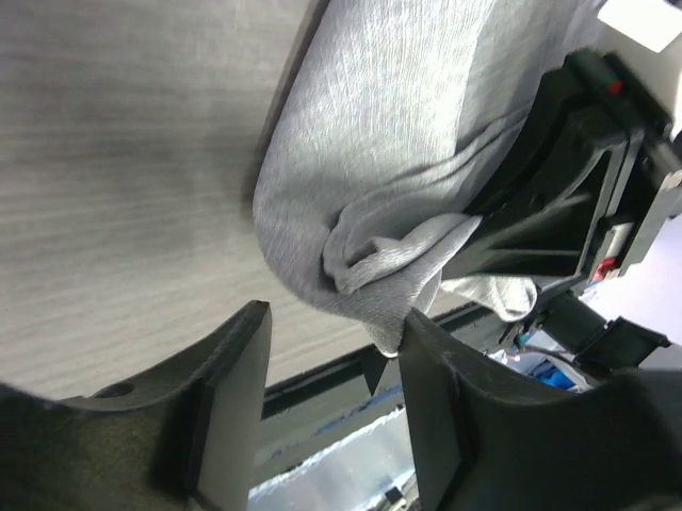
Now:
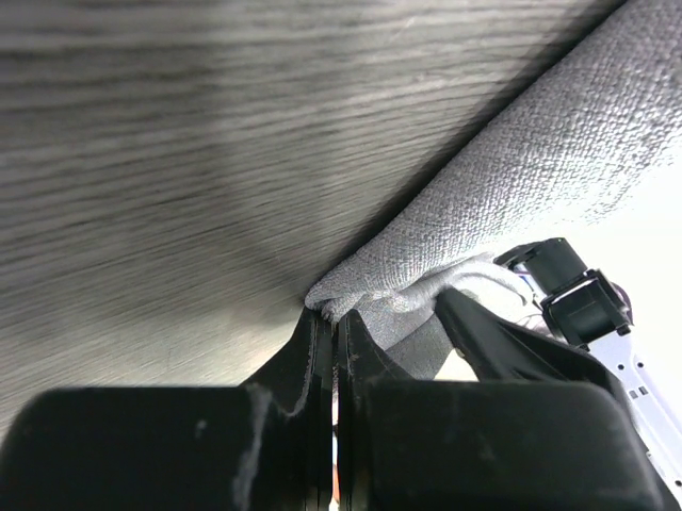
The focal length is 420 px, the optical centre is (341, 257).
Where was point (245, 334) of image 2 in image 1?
[244, 243]
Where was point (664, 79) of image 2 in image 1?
out of view
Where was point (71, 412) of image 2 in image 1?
on the gripper
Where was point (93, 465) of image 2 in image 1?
on the gripper
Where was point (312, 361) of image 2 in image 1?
on the gripper
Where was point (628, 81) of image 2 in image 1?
out of view
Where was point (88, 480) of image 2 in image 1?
on the gripper
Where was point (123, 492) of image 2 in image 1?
on the gripper
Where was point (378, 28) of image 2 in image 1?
out of view
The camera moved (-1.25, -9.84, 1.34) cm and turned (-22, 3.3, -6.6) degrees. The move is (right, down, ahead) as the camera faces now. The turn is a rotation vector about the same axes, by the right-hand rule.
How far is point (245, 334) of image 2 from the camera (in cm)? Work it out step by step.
Match in image 1: (244, 243)
Lens distortion: small
Corrected for the turn = (244, 243) rotated by (22, -3.3, 6.6) degrees = (219, 55)
Parallax in y = 55 - 334 = -279 px
Pixels from centre = 55 - 257 = -202 px
Depth = (focal length * move down - pixels from centre * move ahead) / parallax = (420 * (-9.84) - (-202) * 1.34) / (-279) = (-4132.8 - (-270.68)) / (-279) = -3862.12 / (-279) = 13.8 cm
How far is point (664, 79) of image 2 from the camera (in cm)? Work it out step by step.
Match in image 1: out of view, so can't triangulate
Estimated depth ≈ 6.7 cm
